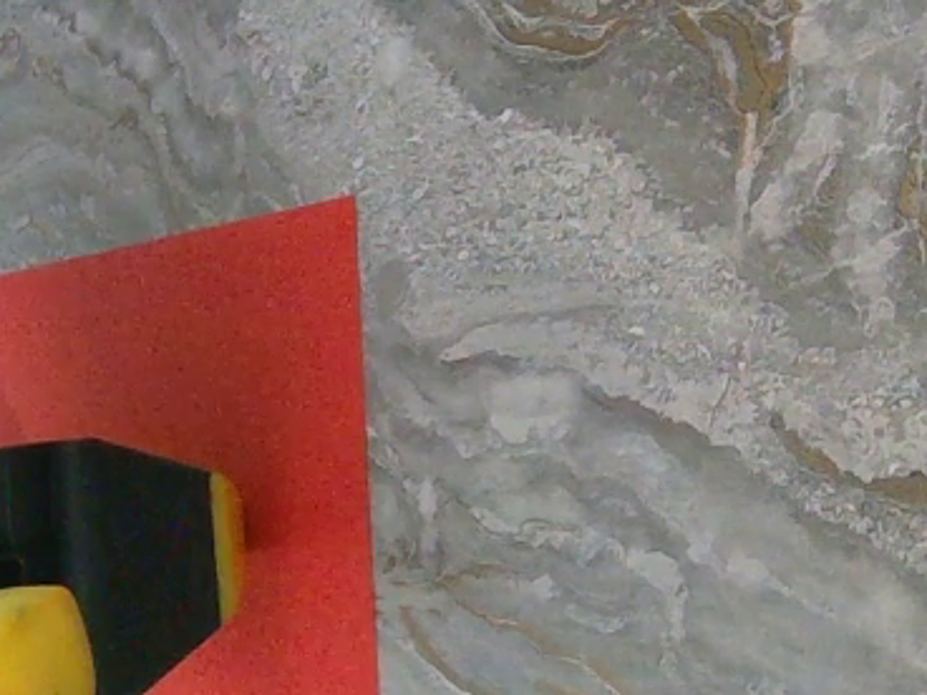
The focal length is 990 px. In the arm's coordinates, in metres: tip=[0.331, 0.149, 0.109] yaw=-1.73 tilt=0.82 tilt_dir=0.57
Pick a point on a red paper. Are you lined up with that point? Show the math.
Red paper: pixel (207, 346)
Spot straight below the gripper: (885, 517)
Gap right in the picture ≈ -0.186 m
Gap up in the picture ≈ 0.037 m
Picture right, in the arm's axes = (cos(yaw), sin(yaw)) = (cos(-1.73), sin(-1.73)) = (-0.159, -0.987)
Picture up, in the arm's axes = (-sin(yaw), cos(yaw)) = (0.987, -0.159)
Move = gap right · picture right + gap up · picture up = -0.186 · (-0.159, -0.987) + 0.037 · (0.987, -0.159) = (0.066, 0.178) m
New position = tip + move = (0.331, 0.149) + (0.066, 0.178) = (0.397, 0.327) m
Distance to move = √(0.066² + 0.178²) = 0.190 m
Lined up (within 0.02 m)? 0.190 ≥ 0.02, so no
